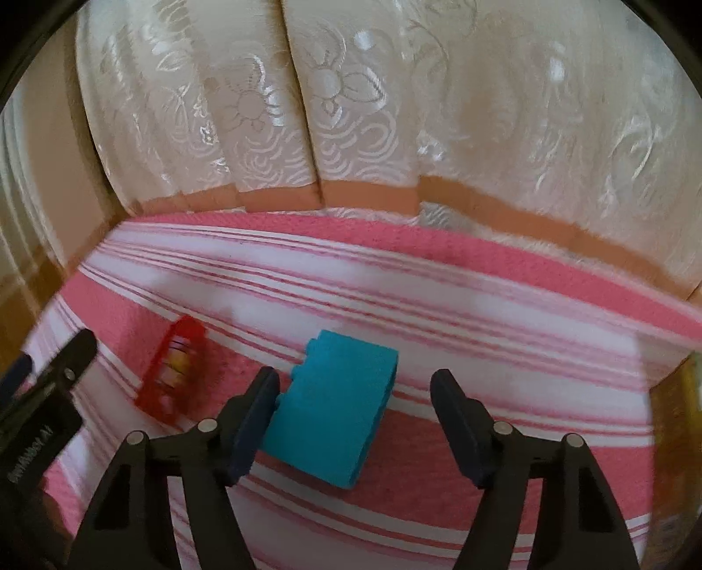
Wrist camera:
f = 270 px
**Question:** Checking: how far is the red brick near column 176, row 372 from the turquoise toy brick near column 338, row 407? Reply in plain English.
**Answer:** Roughly 9.4 centimeters in a straight line.

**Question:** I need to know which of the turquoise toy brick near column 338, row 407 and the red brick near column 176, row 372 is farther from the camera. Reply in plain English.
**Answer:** That would be the red brick.

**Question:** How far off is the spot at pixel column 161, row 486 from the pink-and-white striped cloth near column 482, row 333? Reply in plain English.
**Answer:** Approximately 17.9 centimeters.

